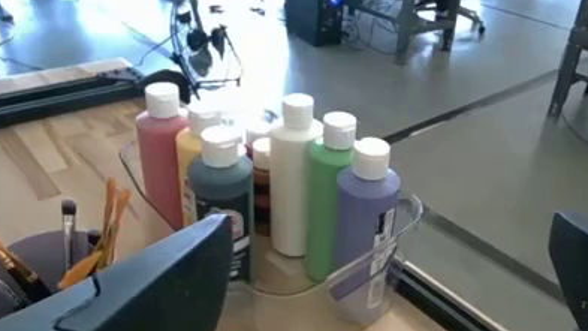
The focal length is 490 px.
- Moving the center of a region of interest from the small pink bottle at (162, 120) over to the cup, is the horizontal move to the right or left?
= left
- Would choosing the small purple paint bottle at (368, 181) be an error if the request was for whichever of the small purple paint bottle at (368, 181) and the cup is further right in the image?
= no
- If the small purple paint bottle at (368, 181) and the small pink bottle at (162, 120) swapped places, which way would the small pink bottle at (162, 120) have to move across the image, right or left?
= right
